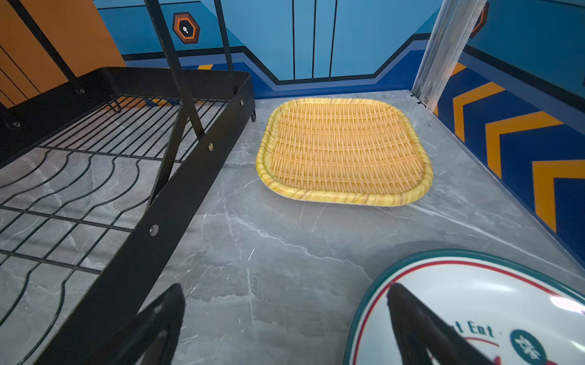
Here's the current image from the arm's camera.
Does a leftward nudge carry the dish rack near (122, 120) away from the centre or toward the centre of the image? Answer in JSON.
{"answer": "away from the centre"}
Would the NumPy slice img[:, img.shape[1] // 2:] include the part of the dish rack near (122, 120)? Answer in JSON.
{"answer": "no"}
